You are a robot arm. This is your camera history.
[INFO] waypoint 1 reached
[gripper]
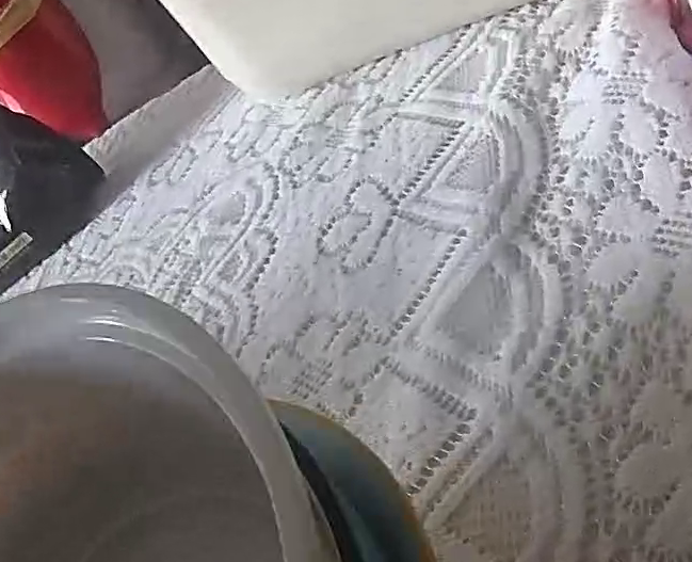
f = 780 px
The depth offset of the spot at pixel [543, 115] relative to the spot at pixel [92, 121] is -50.4 inches.
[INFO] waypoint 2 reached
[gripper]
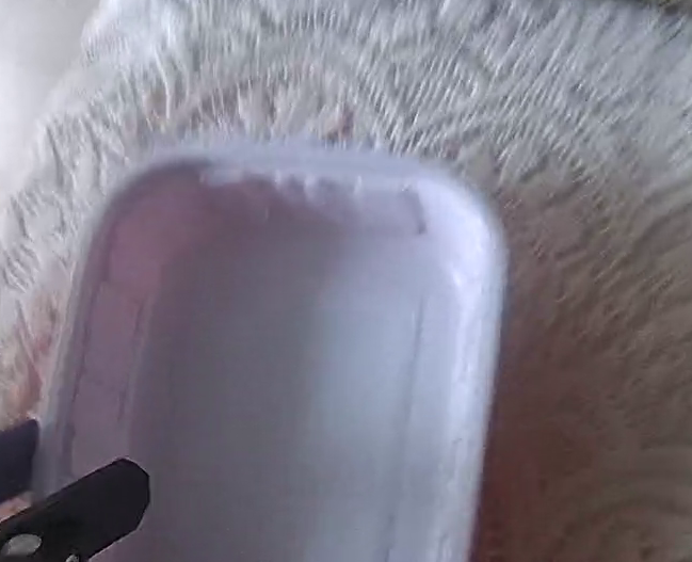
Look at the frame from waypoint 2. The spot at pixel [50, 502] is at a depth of 6.5 inches.
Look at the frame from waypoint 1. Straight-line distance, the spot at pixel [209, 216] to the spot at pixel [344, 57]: 4.3 inches.
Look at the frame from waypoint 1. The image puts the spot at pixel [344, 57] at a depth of 16.2 inches.
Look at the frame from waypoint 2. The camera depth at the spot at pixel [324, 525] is 8.6 inches.
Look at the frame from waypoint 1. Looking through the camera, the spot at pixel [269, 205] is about 15.0 inches away.
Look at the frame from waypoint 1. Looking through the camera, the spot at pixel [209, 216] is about 16.2 inches away.
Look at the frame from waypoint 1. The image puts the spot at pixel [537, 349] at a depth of 9.3 inches.
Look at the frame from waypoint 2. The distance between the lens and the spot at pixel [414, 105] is 9.8 inches.
